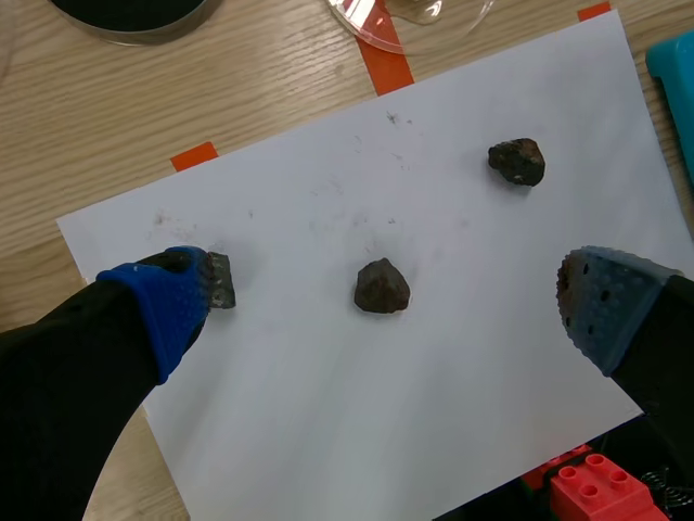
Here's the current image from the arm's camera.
the wooden tabletop at <65, 130> range from camera ... 18.7 cm
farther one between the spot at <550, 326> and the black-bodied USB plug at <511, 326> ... Black-bodied USB plug not found
line length the spot at <41, 161> to the spot at <188, 65> ... 7.7 cm
range the spot at <491, 176> to the spot at <234, 113> ... 12.9 cm
